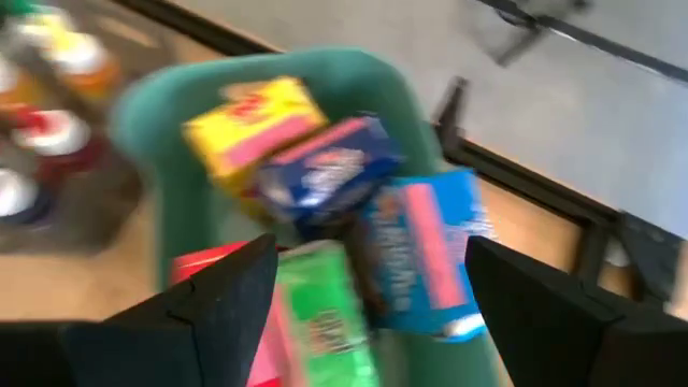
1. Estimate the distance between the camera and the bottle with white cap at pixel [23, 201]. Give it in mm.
221 mm
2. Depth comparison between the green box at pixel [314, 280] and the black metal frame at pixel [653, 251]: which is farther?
the black metal frame
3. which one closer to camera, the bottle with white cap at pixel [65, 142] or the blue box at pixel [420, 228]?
the blue box
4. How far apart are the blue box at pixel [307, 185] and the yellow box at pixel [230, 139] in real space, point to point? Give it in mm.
55 mm
